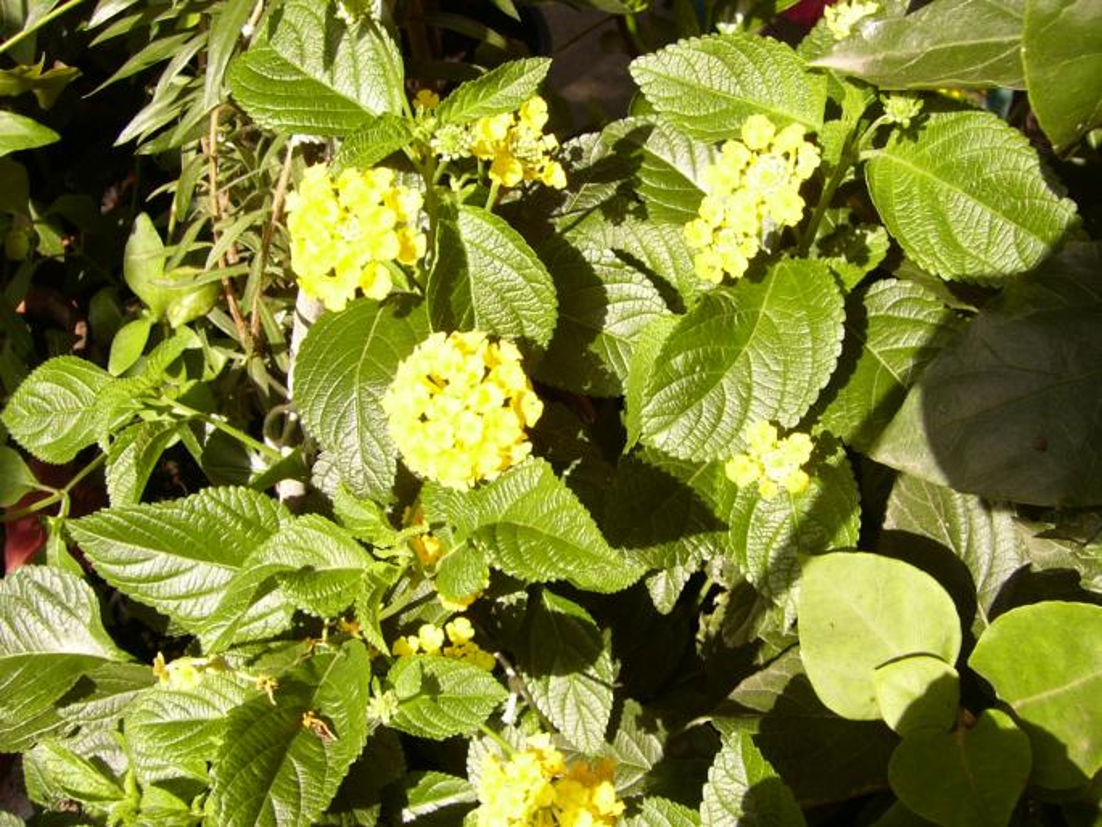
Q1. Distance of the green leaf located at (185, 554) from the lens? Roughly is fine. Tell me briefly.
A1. Around 379 millimeters.

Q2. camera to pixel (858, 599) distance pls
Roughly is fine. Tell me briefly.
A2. Pixel (858, 599) sits about 347 millimeters away.

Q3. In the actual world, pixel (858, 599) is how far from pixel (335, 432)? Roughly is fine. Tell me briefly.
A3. Straight line: 117 millimeters.

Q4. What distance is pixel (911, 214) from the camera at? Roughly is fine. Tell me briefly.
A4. Looks like 356 millimeters.

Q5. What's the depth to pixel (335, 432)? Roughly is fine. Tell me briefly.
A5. About 349 millimeters from the camera.

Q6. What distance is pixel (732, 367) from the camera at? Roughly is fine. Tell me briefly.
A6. Pixel (732, 367) sits about 350 millimeters away.

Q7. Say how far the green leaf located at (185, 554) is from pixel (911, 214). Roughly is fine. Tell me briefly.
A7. About 181 millimeters.

